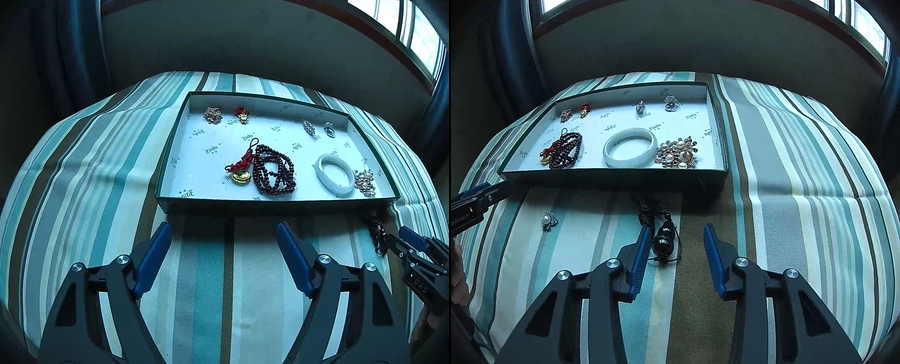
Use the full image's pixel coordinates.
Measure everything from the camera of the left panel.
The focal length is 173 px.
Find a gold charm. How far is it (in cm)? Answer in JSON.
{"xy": [241, 177], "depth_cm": 19.7}
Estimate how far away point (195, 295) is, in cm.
12.6
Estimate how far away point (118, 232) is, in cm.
15.3
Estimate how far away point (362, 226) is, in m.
0.17
